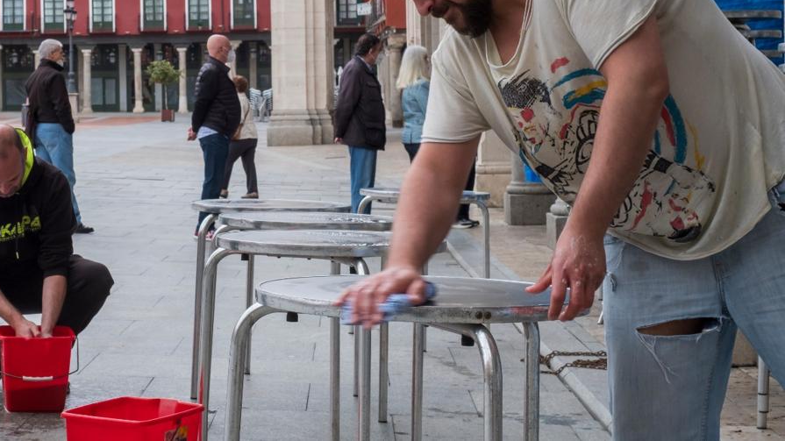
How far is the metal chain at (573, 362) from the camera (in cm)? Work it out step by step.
Edge pixels: (540, 362), (607, 362)
Physical size ≈ 29.7 cm
Size in pixels = 607 - 540 = 67 px
Focal length ≈ 1270 px
Distance = focal length · physical size / size in pixels = 1270 · 29.7 / 67 = 563.0 cm
